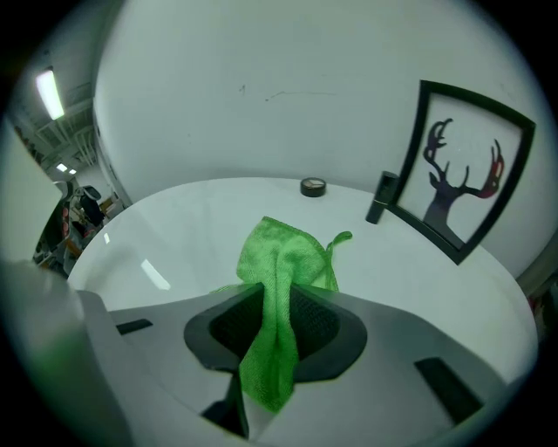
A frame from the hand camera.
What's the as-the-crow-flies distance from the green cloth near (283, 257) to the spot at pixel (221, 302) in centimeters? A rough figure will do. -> 7 cm
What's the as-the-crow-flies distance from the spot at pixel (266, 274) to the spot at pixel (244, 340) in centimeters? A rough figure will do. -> 6 cm
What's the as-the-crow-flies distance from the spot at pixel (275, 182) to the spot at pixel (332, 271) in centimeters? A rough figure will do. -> 23 cm
